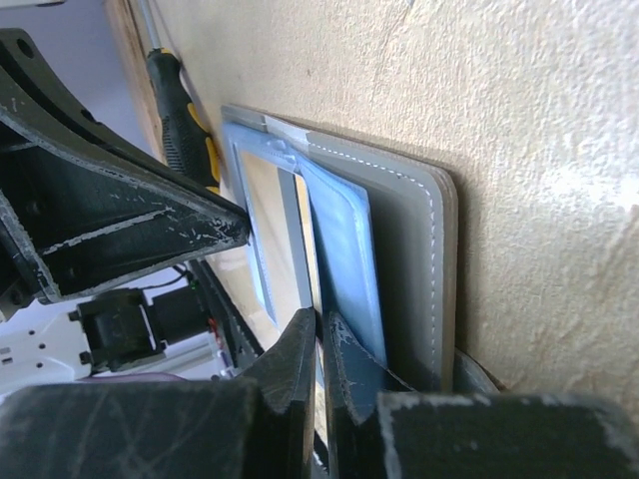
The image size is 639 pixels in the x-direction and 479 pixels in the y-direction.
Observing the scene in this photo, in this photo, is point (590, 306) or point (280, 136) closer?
point (590, 306)

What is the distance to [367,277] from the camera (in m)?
0.104

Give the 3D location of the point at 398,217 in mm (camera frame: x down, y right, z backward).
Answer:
(-5, 17, -95)

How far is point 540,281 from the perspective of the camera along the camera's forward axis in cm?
6.9

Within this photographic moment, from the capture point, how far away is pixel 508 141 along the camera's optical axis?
0.066 meters

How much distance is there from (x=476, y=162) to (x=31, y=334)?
1.612ft

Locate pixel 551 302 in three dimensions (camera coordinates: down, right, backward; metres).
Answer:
(0.010, 0.037, -0.068)

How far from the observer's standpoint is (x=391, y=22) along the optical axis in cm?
8.2

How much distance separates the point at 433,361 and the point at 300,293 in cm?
7.6

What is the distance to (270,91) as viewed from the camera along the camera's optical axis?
0.499ft

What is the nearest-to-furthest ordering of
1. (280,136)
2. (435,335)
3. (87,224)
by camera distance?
(435,335) → (280,136) → (87,224)

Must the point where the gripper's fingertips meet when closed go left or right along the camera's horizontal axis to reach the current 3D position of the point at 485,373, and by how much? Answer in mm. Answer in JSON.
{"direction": "right", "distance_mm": 34}

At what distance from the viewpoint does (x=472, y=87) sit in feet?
0.227

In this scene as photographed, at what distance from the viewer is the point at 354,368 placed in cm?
9.0

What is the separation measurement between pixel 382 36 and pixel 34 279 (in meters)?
0.160

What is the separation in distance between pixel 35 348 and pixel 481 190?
0.483m

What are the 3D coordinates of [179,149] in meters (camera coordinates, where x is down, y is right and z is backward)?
(-0.051, -0.080, -0.248)

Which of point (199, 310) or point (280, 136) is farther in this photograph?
point (199, 310)

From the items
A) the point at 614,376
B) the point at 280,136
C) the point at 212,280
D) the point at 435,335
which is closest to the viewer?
the point at 614,376

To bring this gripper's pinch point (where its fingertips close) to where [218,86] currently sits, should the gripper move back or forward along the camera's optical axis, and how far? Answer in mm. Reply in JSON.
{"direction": "forward", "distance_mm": 65}

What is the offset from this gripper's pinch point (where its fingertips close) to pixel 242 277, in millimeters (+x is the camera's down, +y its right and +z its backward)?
(0, -58, -176)

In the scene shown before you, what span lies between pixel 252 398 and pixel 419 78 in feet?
0.219

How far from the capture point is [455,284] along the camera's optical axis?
0.285 ft

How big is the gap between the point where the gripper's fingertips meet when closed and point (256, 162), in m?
0.068

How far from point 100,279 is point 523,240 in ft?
0.549

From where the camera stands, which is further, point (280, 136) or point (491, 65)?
point (280, 136)

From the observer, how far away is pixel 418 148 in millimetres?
87
